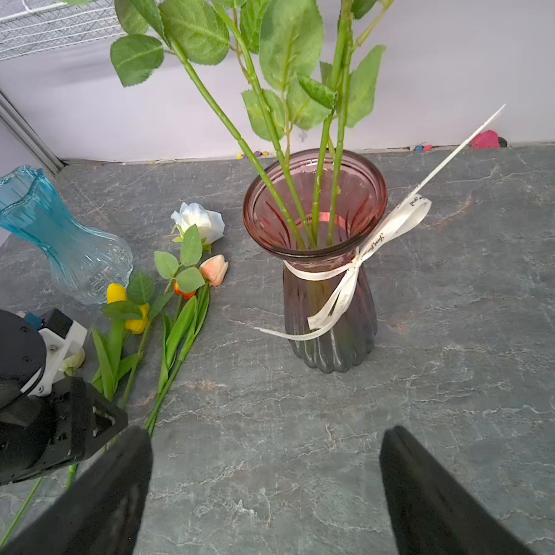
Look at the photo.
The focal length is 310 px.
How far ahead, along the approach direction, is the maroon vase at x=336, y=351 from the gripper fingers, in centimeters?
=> 18.5 cm
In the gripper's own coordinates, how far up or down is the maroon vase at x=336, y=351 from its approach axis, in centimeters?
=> 12.1 cm down
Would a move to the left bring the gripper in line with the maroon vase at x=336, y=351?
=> no
